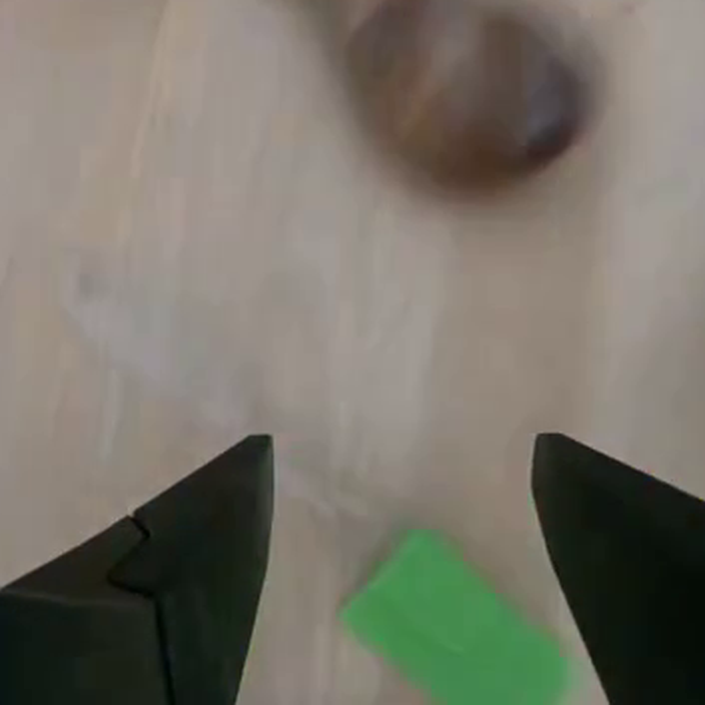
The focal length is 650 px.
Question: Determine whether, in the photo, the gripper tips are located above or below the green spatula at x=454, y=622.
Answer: In the photo, the gripper tips are above the green spatula at x=454, y=622.

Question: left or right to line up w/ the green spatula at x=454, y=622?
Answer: To reach the green spatula at x=454, y=622, the hand has to go right.

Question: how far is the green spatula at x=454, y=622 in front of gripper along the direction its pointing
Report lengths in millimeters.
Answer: For the fingertips to be even with the green spatula at x=454, y=622, the arm must advance 39 mm.

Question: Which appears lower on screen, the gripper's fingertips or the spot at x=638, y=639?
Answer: In the frame, the spot at x=638, y=639 appears lower than the gripper's fingertips.

